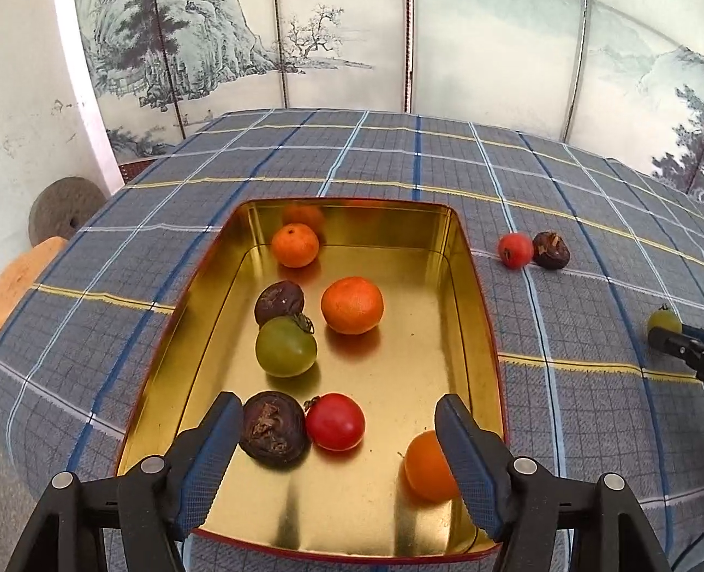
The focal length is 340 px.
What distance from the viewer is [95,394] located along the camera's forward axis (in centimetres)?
18.4

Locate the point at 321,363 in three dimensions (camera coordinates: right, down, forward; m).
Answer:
(-0.019, 0.049, 0.210)

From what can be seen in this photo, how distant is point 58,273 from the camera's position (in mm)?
286

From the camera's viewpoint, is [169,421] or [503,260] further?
[503,260]

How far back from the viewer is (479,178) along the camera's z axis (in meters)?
0.400

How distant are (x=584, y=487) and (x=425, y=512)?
0.354ft

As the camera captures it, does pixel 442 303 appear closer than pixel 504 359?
No

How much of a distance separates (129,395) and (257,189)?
0.274 metres

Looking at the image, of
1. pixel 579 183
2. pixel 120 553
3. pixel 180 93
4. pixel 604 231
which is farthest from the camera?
pixel 180 93

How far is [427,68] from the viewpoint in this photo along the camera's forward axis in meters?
0.783

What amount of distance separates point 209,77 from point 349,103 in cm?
58.9

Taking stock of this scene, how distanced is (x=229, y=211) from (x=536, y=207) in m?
0.358

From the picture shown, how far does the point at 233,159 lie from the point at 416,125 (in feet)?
1.066

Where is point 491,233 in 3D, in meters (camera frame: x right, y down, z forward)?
(0.140, -0.054, 0.313)

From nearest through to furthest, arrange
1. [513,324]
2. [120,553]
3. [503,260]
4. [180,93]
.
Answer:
[120,553] < [513,324] < [503,260] < [180,93]

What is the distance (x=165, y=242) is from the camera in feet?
1.021

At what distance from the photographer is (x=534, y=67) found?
2.270 ft

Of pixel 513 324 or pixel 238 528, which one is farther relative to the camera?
pixel 513 324

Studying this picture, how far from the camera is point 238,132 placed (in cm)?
55.0

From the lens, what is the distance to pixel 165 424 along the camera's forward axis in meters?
0.157

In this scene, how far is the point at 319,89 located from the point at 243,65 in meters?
0.330

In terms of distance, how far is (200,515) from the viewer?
0.210 feet

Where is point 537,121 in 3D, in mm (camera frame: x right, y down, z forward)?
(556, -498, 803)
